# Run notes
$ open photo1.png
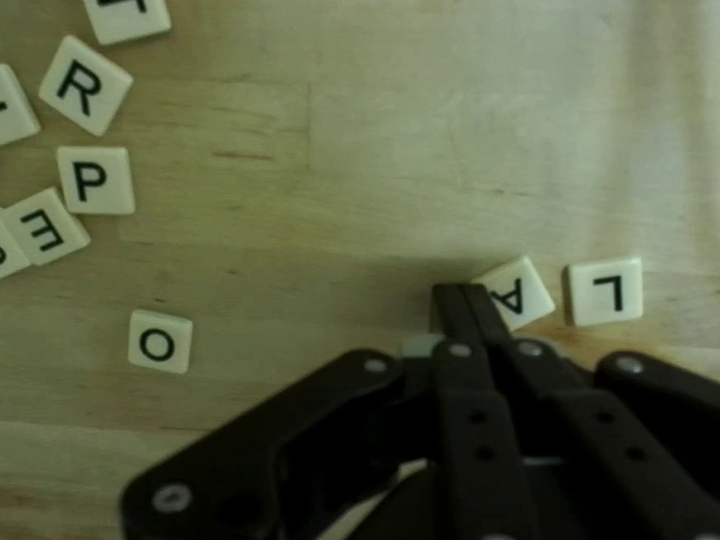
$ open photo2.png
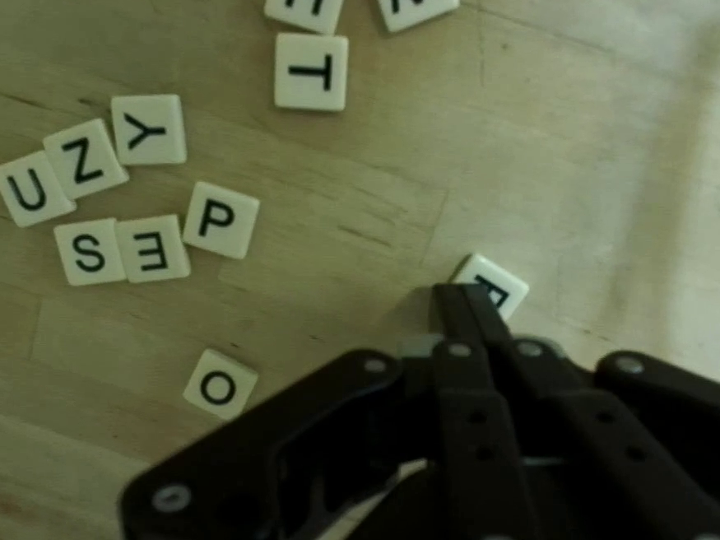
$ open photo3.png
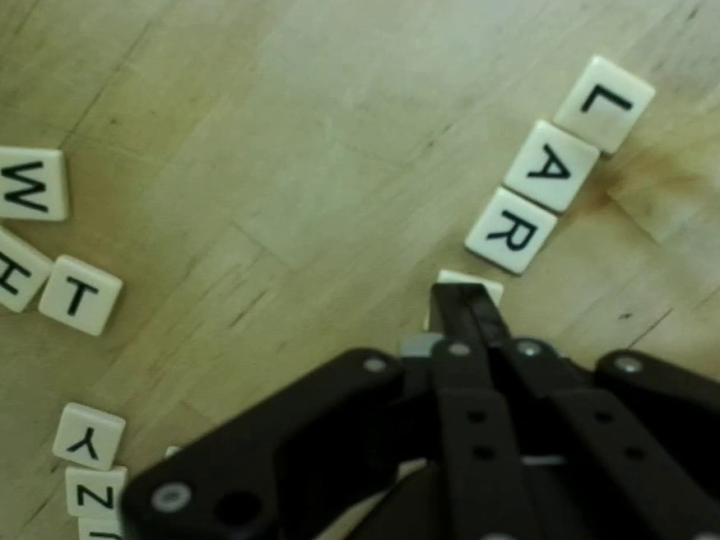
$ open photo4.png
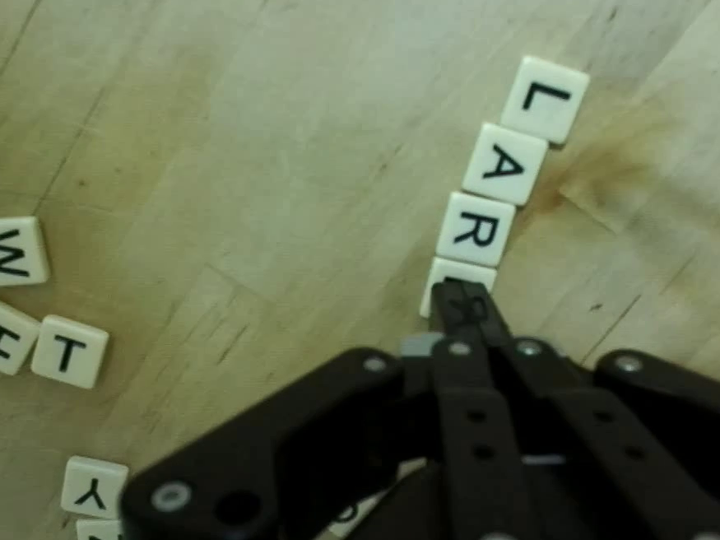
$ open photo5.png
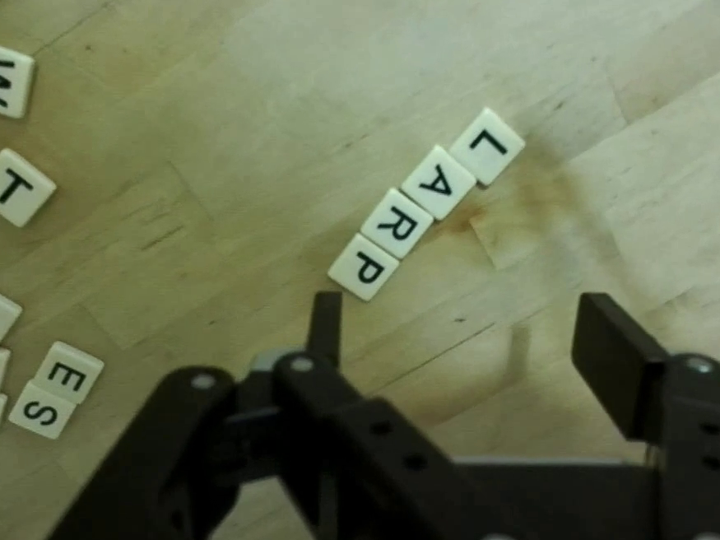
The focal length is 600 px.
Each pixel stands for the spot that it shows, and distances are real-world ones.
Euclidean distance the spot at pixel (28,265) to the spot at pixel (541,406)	0.197 m
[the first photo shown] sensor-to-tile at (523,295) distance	0.172 m
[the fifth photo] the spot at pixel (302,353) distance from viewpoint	0.124 m
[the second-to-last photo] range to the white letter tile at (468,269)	0.174 m
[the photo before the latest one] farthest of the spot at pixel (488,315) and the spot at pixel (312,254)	the spot at pixel (312,254)
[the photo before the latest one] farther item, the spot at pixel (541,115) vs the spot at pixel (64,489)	the spot at pixel (64,489)
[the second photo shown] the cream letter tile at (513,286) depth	0.174 m
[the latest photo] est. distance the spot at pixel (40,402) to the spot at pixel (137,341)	0.042 m
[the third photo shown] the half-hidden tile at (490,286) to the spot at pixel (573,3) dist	0.075 m
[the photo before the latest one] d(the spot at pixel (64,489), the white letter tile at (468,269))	0.144 m
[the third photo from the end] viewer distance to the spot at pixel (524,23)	0.149 m
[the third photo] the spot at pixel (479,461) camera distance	0.087 m
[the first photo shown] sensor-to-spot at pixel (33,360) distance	0.195 m
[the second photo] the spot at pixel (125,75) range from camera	0.165 m
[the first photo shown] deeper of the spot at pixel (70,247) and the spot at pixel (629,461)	the spot at pixel (70,247)
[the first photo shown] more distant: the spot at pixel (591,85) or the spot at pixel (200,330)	the spot at pixel (200,330)
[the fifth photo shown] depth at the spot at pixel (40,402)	0.217 m
